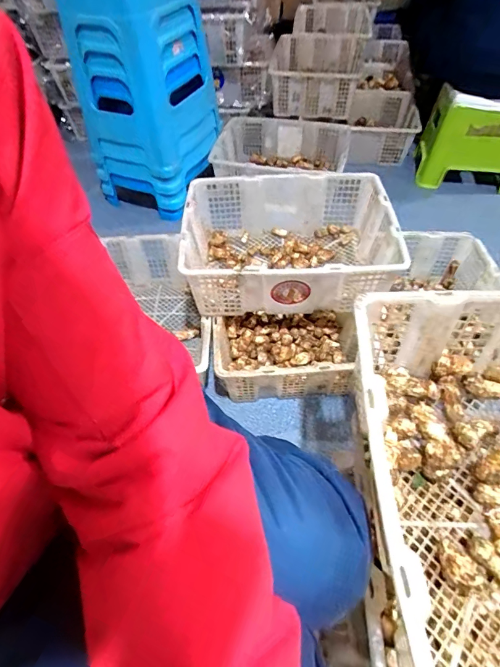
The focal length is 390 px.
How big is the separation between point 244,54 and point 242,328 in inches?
43.86

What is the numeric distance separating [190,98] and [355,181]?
0.687 meters

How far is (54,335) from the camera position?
20.0cm

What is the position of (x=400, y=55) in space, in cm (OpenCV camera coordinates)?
(74.1, -136.3, 192.9)

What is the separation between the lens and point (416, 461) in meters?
0.504

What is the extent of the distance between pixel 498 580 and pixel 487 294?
0.338 meters

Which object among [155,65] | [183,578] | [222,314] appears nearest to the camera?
[183,578]

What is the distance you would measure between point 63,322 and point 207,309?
0.709m

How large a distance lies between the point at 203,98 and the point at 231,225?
59.4 centimetres

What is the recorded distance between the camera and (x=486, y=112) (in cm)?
125.7

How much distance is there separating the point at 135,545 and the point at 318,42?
2211mm

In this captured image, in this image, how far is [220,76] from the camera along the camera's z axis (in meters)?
1.529

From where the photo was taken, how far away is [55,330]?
201mm

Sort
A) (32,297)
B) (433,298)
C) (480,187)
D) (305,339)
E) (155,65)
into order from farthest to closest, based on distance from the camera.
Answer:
(480,187) → (155,65) → (305,339) → (433,298) → (32,297)

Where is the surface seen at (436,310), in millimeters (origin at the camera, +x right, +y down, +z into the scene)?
(238, -29, 501)

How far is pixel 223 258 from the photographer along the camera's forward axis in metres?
1.021

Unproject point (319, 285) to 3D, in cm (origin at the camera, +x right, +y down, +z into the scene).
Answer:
(14.4, -10.0, 81.3)

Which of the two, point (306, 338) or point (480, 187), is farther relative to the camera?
point (480, 187)

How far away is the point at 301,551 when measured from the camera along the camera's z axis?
0.346m

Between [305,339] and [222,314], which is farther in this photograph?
[305,339]

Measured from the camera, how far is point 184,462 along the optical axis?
0.795ft

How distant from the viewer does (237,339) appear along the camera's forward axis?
0.996 metres
